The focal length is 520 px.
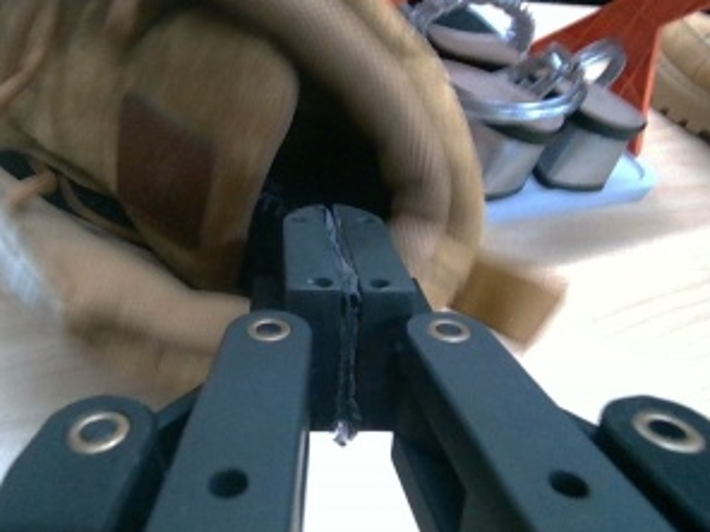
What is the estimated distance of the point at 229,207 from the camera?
132mm

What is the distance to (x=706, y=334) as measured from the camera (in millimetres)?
331

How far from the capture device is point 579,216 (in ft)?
1.20

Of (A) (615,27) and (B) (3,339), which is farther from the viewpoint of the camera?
(A) (615,27)

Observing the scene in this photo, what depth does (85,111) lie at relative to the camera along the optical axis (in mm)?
134

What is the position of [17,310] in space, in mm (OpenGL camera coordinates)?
(-135, -18, -194)

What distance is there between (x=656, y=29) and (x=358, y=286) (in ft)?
1.33

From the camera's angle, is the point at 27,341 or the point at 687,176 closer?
the point at 27,341

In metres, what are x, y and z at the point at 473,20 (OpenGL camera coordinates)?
(0.102, 0.215, -0.464)

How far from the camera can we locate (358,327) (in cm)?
8.8

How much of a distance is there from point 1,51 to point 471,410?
0.514 ft

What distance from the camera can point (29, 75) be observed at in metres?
0.14

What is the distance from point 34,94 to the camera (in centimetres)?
13.7

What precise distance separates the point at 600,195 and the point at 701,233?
0.298ft

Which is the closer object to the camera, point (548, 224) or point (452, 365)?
point (452, 365)

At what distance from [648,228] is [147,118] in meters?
0.36

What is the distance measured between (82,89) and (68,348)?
0.353 ft

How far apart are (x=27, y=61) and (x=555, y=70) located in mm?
279

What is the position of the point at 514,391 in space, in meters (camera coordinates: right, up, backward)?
(0.019, -0.016, -0.067)

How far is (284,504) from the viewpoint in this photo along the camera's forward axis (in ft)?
0.16

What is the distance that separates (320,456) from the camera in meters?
0.20

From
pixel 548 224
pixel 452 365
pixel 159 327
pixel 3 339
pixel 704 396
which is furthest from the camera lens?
pixel 548 224

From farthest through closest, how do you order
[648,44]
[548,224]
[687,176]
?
[687,176] → [648,44] → [548,224]
